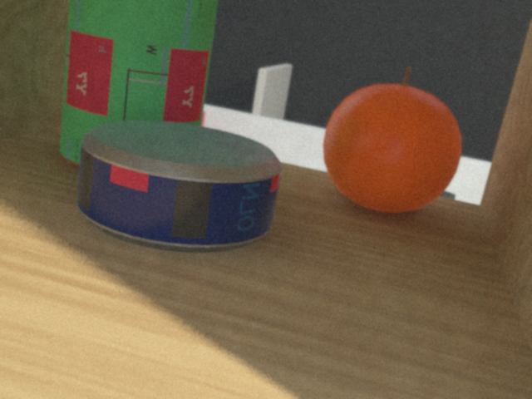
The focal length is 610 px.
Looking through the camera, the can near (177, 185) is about 8.7 inches away.
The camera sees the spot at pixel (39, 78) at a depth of 14.4 inches.
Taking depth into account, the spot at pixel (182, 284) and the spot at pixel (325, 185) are 6.8 inches apart.
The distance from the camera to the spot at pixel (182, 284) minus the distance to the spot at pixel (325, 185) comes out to -6.2 inches.
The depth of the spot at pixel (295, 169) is 15.3 inches.
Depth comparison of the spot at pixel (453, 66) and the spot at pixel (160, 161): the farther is the spot at pixel (453, 66).
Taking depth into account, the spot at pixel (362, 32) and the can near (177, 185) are 116.3 inches apart.
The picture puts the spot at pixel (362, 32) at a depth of 118.6 inches.
